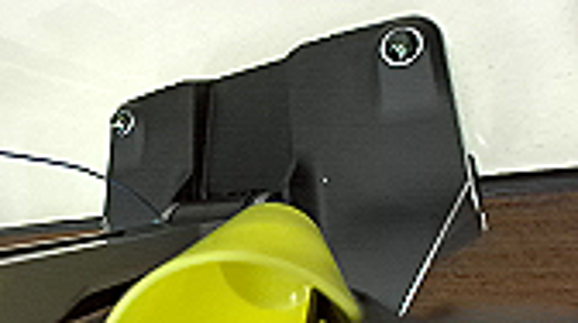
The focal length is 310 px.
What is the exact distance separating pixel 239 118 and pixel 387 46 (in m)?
0.28

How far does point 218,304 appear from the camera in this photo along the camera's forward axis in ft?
0.46

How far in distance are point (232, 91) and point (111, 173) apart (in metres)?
0.30

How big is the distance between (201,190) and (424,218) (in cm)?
36.8

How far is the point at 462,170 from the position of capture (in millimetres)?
374

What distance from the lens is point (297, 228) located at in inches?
5.26

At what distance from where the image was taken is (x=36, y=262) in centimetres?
18.0

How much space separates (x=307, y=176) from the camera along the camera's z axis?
0.45 m

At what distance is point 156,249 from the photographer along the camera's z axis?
0.25 metres

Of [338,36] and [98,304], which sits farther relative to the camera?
[338,36]

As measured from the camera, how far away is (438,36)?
1.358 ft

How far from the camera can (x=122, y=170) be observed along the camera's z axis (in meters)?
0.63

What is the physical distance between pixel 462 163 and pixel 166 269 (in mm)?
377

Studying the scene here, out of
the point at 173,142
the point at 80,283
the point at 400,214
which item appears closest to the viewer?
the point at 80,283

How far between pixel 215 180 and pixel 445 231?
37.8cm

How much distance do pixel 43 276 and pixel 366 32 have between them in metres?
0.45

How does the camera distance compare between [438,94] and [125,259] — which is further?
[438,94]

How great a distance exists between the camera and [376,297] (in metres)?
0.38

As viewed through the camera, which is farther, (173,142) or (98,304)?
(173,142)

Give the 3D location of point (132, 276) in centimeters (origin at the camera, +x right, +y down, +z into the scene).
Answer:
(-11.5, 8.6, 23.0)

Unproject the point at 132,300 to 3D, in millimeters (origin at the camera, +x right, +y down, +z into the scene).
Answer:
(-50, 45, 99)

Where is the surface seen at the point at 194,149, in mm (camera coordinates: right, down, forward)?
(-170, -22, 564)

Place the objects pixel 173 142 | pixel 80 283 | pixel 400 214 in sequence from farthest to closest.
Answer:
pixel 173 142
pixel 400 214
pixel 80 283
